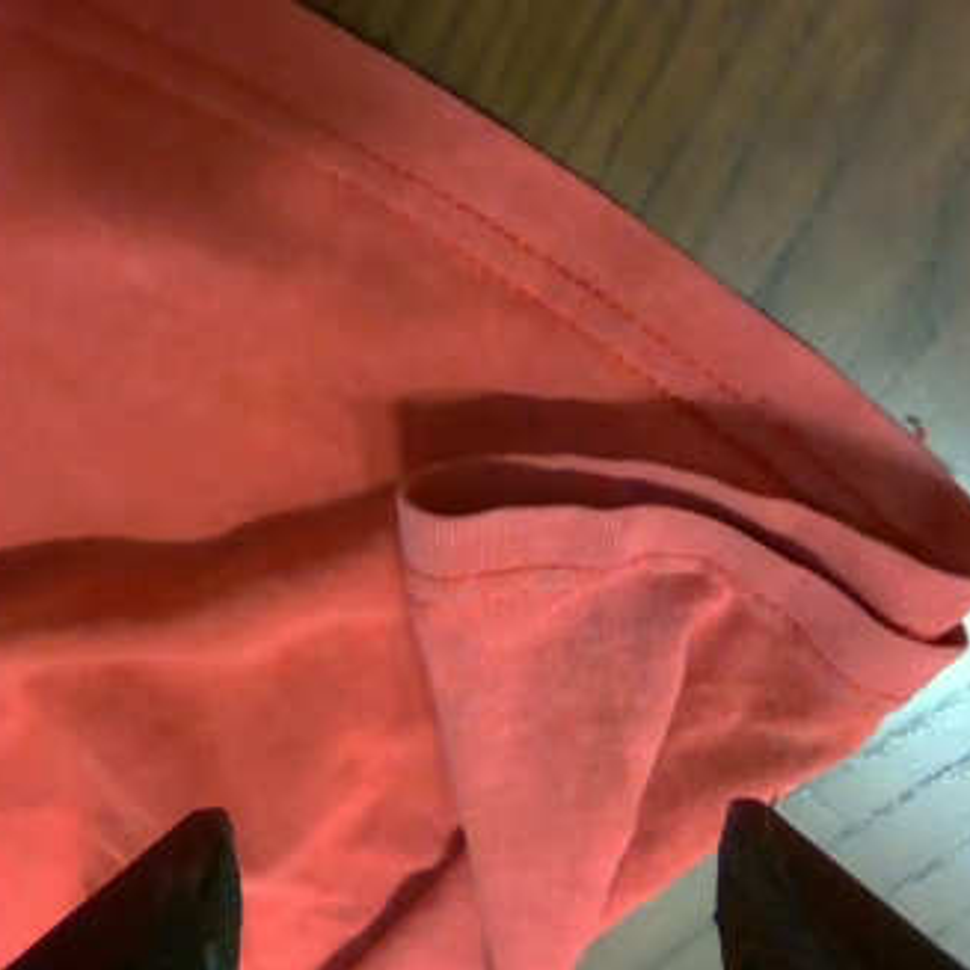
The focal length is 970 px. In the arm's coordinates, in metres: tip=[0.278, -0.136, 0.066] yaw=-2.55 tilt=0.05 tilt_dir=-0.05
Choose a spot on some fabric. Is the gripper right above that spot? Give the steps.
Fabric: at (167, 455)
Going straight down, the gripper lands at: (492, 569)
Offset right in the image ≈ -0.056 m
Offset up in the image ≈ 0.017 m
Image right, in the arm's axes = (cos(yaw), sin(yaw)) = (cos(-2.55), sin(-2.55)) = (-0.830, -0.558)
Image up, in the arm's axes = (-sin(yaw), cos(yaw)) = (0.558, -0.830)
Move = offset right × image right + offset up × image up = -0.056 × (-0.830, -0.558) + 0.017 × (0.558, -0.830) = (0.056, 0.017) m
Goal = tip + move = (0.278, -0.136) + (0.056, 0.017) = (0.334, -0.119) m
Length of the move = √(0.056² + 0.017²) = 0.059 m
Lined up (within 0.02 m)? 0.059 ≥ 0.02, so no
